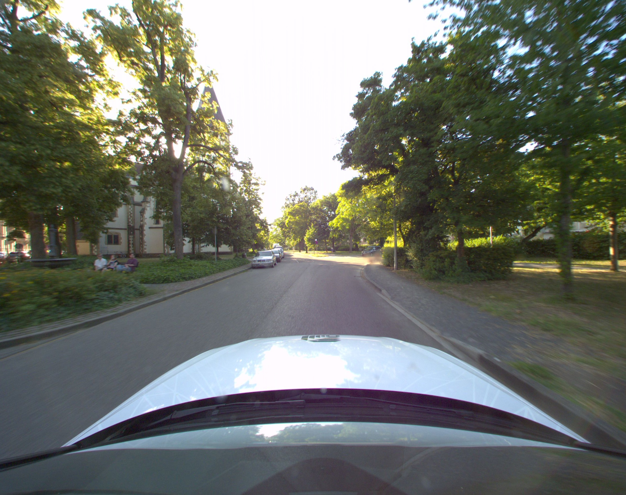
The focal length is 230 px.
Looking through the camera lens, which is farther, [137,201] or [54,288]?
[137,201]

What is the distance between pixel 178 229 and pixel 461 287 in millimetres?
15142

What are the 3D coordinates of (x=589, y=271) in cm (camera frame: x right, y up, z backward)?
(1295, -118, -1115)

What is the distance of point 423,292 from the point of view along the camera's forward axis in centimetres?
737

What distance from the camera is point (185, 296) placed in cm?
807

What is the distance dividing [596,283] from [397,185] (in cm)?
750

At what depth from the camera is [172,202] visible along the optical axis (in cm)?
1456

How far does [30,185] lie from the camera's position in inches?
381

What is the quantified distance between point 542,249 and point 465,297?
79.4 ft

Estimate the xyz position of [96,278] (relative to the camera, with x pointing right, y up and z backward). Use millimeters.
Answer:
(-5982, -866, -6359)

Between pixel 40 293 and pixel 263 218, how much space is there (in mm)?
38427

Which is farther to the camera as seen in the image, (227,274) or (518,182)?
(227,274)

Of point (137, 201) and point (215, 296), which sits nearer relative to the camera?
point (215, 296)

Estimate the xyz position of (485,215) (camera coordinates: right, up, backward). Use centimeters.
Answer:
(579, 103, -806)

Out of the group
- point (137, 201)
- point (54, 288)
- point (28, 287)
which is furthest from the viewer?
point (137, 201)

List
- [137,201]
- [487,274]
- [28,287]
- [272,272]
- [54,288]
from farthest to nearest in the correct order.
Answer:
[137,201], [272,272], [487,274], [54,288], [28,287]

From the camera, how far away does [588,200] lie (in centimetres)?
1103

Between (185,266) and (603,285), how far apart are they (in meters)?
17.8

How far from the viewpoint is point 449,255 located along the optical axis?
911 centimetres

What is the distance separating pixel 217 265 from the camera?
15.7 metres

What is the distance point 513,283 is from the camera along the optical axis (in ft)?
25.7

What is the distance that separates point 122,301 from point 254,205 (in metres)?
34.3

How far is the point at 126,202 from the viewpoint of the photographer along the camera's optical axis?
20.2 m
